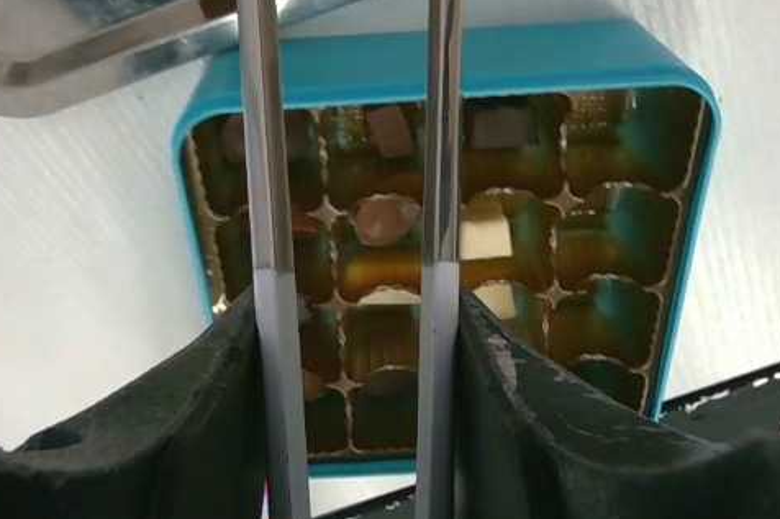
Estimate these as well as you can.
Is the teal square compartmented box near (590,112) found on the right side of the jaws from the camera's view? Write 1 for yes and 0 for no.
1
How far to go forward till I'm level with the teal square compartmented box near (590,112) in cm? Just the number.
11.3
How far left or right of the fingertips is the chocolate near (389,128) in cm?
right: 1.0
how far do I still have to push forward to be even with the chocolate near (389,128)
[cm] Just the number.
10.9
